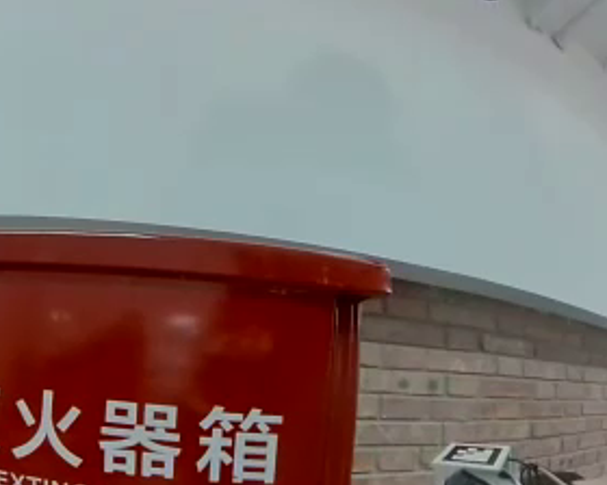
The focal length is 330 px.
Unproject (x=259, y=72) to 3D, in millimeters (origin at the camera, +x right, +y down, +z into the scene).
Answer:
(-82, -360, 690)

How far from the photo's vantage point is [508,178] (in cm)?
86.2

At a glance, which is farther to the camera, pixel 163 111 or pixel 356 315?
pixel 163 111

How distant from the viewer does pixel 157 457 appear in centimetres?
14.0

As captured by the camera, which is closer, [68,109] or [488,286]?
[68,109]

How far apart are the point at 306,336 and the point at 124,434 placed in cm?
12.1

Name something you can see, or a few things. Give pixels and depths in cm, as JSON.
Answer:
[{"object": "box", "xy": [139, 356], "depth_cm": 16.0}]

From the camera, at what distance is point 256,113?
64.8 centimetres

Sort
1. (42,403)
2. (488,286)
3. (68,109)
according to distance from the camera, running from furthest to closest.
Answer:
(488,286)
(68,109)
(42,403)

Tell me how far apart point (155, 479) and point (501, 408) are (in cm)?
97.0

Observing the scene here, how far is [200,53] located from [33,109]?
348 mm

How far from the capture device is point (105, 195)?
497mm

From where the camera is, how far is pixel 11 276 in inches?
6.22

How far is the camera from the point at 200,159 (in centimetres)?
57.4

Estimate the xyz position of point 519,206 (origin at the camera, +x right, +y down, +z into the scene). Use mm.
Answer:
(568, -120, 844)

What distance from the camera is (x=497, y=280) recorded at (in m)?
0.726

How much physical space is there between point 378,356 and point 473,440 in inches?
14.89

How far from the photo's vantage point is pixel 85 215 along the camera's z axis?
47.6cm
